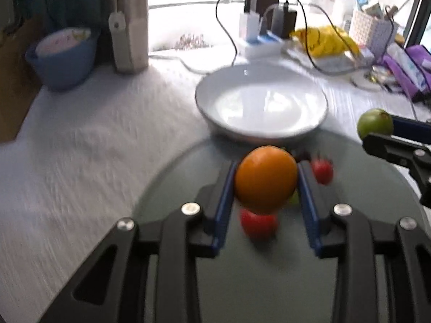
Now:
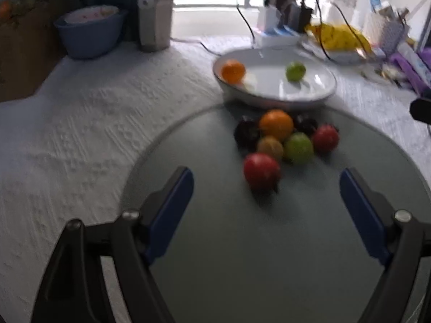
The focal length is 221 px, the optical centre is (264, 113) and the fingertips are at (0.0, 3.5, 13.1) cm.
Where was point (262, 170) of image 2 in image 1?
[259, 225]
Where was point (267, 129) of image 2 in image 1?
[259, 175]
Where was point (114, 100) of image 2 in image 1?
[97, 141]
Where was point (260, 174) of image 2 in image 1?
[258, 228]
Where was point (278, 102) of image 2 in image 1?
[268, 139]
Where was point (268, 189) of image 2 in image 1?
[267, 238]
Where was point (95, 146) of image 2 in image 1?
[87, 200]
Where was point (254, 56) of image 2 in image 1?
[238, 75]
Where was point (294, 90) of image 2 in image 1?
[283, 120]
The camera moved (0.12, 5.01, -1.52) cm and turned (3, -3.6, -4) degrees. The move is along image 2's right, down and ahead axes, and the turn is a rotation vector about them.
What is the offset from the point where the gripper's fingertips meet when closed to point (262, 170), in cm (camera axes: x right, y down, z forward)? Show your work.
Same point in image 1: (259, 225)
Lens distortion: too large to triangulate
Estimated depth ≈ 16.8 cm
Right of the camera ≈ -0.1 cm
Down from the camera ≈ 4.5 cm
Offset = (right, down, depth) - fingertips = (-0.1, 4.5, 16.8) - (0.0, 3.5, 13.1) = (-0.1, 1.0, 3.7) cm
Would closing now pinch that exact spot? no
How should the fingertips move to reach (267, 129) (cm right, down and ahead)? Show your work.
Same point in image 1: (259, 175)
Lens distortion: small
With the camera's turn undone = (259, 175) rotated by (-3, 3.6, 4) degrees = (268, 188)
Shift in y = 188 - 129 = 59 px
Pixels from centre = 188 - 113 = 75 px
Depth = (focal length * move down - pixels from centre * move ahead) / shift = (221 * 5.01 - 75 * (-1.52)) / 59 = (1107.21 - (-114)) / 59 = 1221.21 / 59 = 20.7 cm
Right of the camera = (x - centre x) * depth / focal length = (267 - 264) * 20.7 / 221 = 0.3 cm
Down from the camera = (y - centre y) * depth / focal length = (129 - 113) * 20.7 / 221 = 1.5 cm
Offset = (right, down, depth) - fingertips = (0.3, 1.5, 20.7) - (0.0, 3.5, 13.1) = (0.3, -2.0, 7.6) cm
Would closing now pinch that exact spot? no
